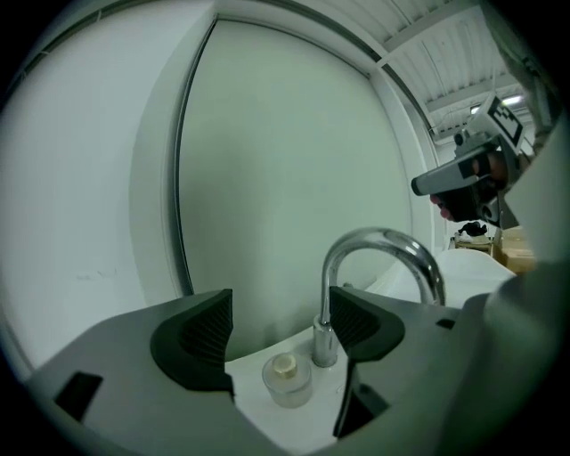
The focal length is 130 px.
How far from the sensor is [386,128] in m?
0.833

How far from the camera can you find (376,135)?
2.312ft

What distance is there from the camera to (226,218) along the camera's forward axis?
1.012 ft

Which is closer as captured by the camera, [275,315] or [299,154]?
[275,315]

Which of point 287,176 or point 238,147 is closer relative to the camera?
point 238,147

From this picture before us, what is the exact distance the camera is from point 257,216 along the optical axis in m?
0.344

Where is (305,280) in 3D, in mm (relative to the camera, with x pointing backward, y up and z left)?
(-409, -174, -65)

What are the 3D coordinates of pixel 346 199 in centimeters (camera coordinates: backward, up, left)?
(-50.3, 11.1, -24.5)

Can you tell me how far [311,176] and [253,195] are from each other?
0.686 ft

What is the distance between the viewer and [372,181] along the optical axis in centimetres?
61.6

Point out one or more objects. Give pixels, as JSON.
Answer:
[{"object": "bottle", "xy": [287, 379]}, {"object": "faucet", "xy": [380, 238]}]

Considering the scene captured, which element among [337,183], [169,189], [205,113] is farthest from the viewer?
[337,183]

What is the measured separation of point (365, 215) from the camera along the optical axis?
1.856ft

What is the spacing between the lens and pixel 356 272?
53.6cm

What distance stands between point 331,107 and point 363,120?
0.314 meters

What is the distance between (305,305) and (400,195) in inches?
40.78

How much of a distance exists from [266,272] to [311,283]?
0.165 meters

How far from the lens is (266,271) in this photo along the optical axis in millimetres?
352
